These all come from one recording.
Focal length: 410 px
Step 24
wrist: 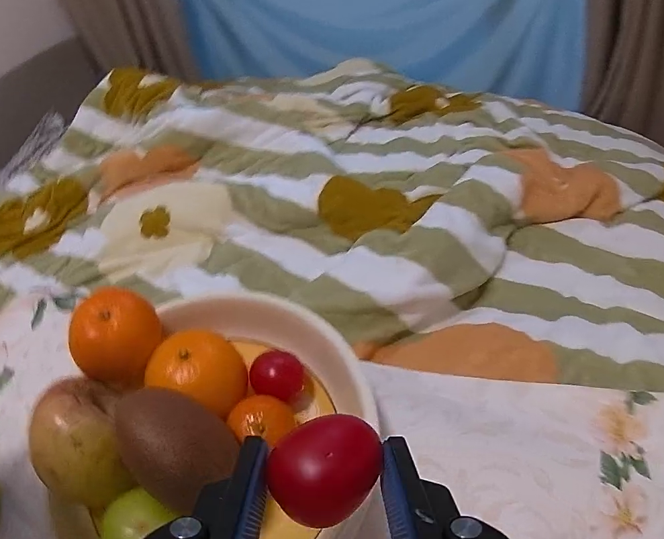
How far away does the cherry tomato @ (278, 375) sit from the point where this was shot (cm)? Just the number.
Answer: 21.2
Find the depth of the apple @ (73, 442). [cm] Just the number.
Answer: 15.2
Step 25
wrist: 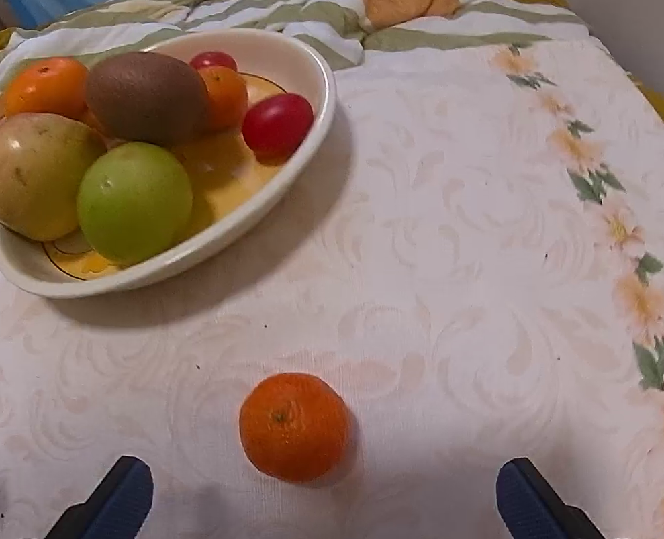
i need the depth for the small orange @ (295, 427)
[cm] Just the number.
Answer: 11.4
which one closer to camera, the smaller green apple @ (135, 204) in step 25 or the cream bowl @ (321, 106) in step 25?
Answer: smaller green apple
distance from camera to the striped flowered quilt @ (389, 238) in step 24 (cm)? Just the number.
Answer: 51.8
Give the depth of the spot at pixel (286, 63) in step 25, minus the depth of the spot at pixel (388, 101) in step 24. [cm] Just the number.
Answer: -71.2
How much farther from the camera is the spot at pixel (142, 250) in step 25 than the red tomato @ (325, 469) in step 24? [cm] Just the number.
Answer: 6.2
